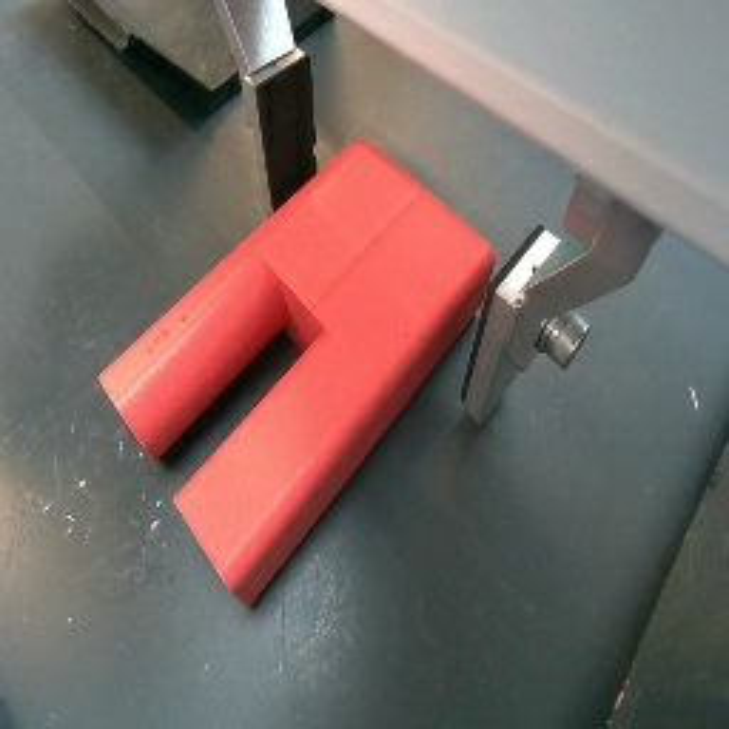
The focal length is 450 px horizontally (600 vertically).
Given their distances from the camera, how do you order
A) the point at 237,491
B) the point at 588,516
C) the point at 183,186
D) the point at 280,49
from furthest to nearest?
the point at 183,186 → the point at 280,49 → the point at 588,516 → the point at 237,491

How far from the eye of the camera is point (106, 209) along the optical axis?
0.561 ft

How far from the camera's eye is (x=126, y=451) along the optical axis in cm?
13.3

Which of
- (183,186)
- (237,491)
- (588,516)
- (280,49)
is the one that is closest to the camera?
(237,491)

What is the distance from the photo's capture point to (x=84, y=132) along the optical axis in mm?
189

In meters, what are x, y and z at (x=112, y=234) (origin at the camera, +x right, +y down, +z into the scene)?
(-0.092, -0.037, 0.166)

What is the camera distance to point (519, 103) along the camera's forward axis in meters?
0.067

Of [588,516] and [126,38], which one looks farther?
[126,38]

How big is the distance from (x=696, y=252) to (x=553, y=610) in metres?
0.117

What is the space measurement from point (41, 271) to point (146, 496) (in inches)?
3.25

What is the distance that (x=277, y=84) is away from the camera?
147 millimetres

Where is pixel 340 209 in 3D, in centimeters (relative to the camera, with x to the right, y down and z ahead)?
(-0.5, -3.6, 13.7)

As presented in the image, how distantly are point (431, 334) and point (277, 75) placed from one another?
0.083m

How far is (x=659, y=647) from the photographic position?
101 mm

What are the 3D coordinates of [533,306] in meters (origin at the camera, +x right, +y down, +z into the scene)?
(0.042, -0.010, 0.105)

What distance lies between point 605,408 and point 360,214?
0.088m

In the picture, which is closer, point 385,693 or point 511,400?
point 385,693

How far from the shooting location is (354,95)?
196mm

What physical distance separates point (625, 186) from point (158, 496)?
0.408ft

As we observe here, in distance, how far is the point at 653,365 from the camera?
142 millimetres

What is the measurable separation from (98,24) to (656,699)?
22.3cm

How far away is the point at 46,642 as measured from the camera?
11.3 centimetres

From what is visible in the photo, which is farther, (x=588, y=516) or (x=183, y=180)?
(x=183, y=180)
